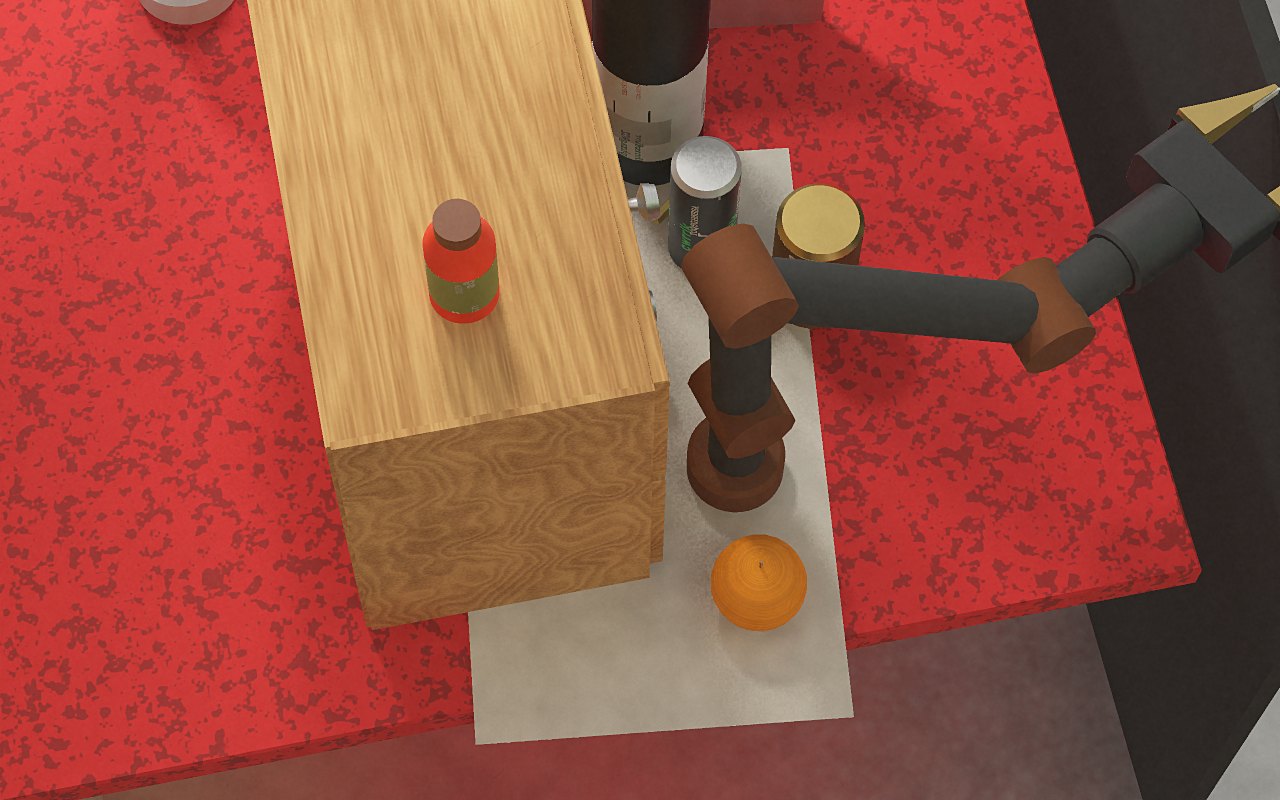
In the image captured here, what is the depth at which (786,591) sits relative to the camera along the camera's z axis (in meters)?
2.07

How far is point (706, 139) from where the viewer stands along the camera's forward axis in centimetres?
213.7

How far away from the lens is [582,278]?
1.86 metres

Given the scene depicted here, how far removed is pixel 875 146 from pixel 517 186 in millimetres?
485

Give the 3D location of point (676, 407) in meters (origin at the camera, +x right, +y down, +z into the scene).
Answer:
(0.028, 0.006, 2.193)

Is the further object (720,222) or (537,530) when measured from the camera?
(720,222)

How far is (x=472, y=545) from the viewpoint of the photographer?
200.5cm

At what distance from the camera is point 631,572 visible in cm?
211.7

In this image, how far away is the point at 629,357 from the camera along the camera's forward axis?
1.84 m

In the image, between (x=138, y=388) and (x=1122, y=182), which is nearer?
(x=138, y=388)

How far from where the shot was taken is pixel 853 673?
2.97 meters

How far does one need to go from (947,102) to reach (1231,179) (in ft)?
1.06

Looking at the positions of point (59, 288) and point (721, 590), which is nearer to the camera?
point (721, 590)

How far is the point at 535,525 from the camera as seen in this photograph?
1995 millimetres

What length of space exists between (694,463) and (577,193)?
12.51 inches

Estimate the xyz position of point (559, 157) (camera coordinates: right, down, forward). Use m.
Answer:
(-0.054, -0.161, 1.901)

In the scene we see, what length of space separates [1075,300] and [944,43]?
15.81 inches

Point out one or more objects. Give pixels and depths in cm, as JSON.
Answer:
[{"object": "bottle", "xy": [461, 263], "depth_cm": 178.1}]
